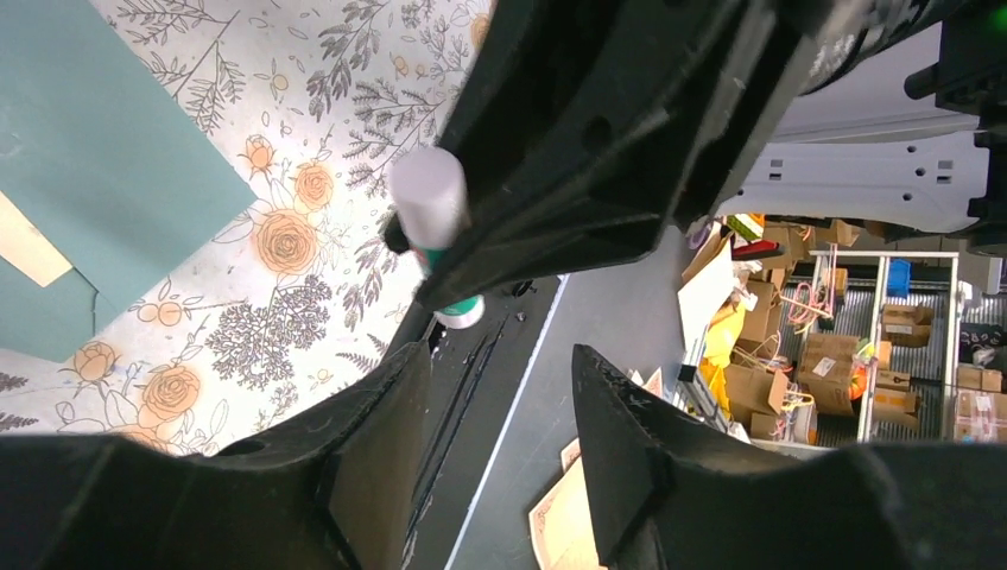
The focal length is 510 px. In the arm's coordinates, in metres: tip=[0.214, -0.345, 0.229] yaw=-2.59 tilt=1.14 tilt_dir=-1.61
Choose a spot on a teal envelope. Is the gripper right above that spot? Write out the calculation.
Teal envelope: pixel (116, 177)
Going straight down, the gripper lands at: (205, 317)
Gap right in the picture ≈ -0.042 m
Gap up in the picture ≈ 0.073 m
Picture right, in the arm's axes = (cos(yaw), sin(yaw)) = (cos(-2.59), sin(-2.59)) = (-0.852, -0.524)
Picture up, in the arm's axes = (-sin(yaw), cos(yaw)) = (0.524, -0.852)
Move = gap right × picture right + gap up × picture up = -0.042 × (-0.852, -0.524) + 0.073 × (0.524, -0.852) = (0.074, -0.040) m
Goal = tip + move = (0.214, -0.345) + (0.074, -0.040) = (0.288, -0.385) m
Length of the move = √(0.074² + (-0.040)²) = 0.084 m
Lined up (within 0.02 m)? 0.084 ≥ 0.02, so no
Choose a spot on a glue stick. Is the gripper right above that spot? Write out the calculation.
Glue stick: pixel (428, 190)
Going straight down, the gripper lands at: (205, 317)
Gap right in the picture ≈ -0.024 m (measured in the arm's xy plane; from this camera angle, the point appears right of the landing spot)
Gap up in the picture ≈ 0.045 m
Picture right, in the arm's axes = (cos(yaw), sin(yaw)) = (cos(-2.59), sin(-2.59)) = (-0.852, -0.524)
Picture up, in the arm's axes = (-sin(yaw), cos(yaw)) = (0.524, -0.852)
Move = gap right × picture right + gap up × picture up = -0.024 × (-0.852, -0.524) + 0.045 × (0.524, -0.852) = (0.044, -0.026) m
Goal = tip + move = (0.214, -0.345) + (0.044, -0.026) = (0.258, -0.371) m
Length of the move = √(0.044² + (-0.026)²) = 0.051 m
Lined up (within 0.02 m)? 0.051 ≥ 0.02, so no
